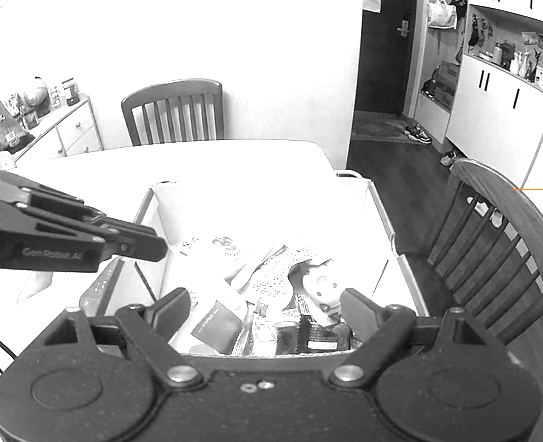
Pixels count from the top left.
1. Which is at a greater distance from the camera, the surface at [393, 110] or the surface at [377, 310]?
The surface at [393, 110]
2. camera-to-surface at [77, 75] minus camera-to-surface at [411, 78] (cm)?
About -146 centimeters
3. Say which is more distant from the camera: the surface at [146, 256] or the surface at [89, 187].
The surface at [89, 187]
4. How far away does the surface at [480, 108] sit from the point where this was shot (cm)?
About 157 centimeters
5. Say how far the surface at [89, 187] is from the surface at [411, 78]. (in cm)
About 307 centimeters
